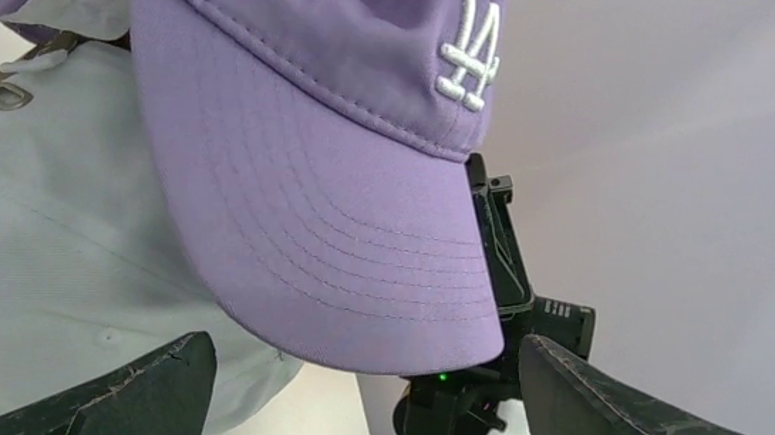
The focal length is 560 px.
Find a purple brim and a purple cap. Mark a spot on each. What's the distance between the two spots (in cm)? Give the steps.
Purple brim: at (333, 236), depth ≈ 15.4 cm
Purple cap: at (317, 71), depth ≈ 15.9 cm
Difference in the image plane ≈ 4.8 cm
Depth difference = 15.9 - 15.4 = 0.5 cm
Total distance = sqrt(difference in the image plane^2 + depth difference^2) = sqrt(4.8^2 + 0.5^2) = 4.8 cm
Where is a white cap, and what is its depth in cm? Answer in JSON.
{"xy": [68, 279], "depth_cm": 18.4}
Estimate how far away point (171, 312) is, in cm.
20.1
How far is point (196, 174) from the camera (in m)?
0.148
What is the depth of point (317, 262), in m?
0.152
